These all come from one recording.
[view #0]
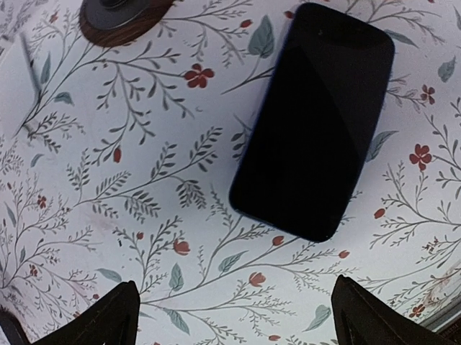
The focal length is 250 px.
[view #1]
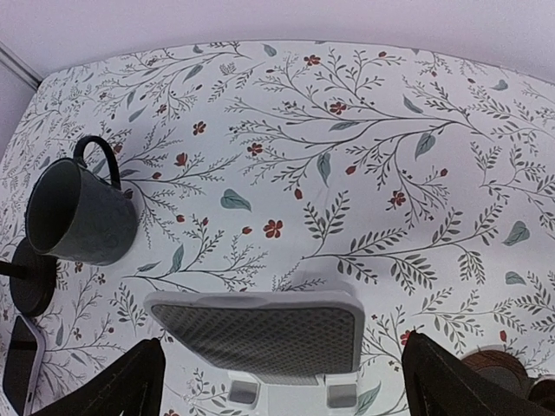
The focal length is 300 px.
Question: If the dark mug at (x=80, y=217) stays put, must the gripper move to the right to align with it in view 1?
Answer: no

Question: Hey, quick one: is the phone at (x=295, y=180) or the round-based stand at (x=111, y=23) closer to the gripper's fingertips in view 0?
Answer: the phone

